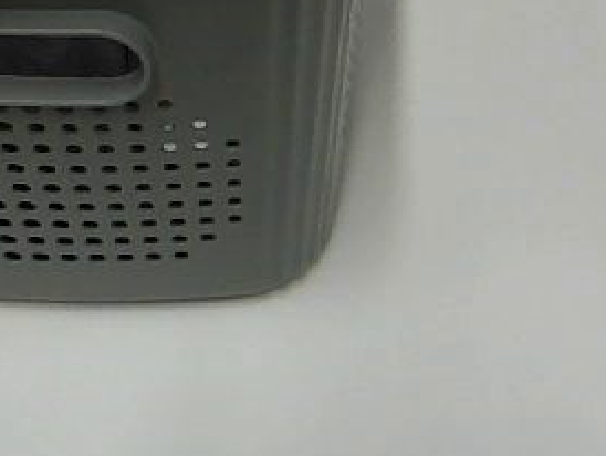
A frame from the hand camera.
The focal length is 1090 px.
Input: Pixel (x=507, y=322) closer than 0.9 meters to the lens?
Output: Yes
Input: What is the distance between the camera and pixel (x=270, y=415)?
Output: About 0.401 meters
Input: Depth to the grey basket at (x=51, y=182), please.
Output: About 0.363 meters
